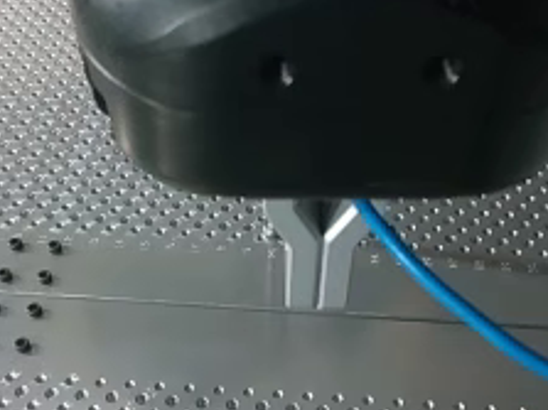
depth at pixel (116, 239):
58 cm.
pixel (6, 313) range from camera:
53 cm.
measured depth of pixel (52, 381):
49 cm.
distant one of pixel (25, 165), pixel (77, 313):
Pixel (25, 165).
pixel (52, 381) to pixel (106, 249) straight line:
12 cm.
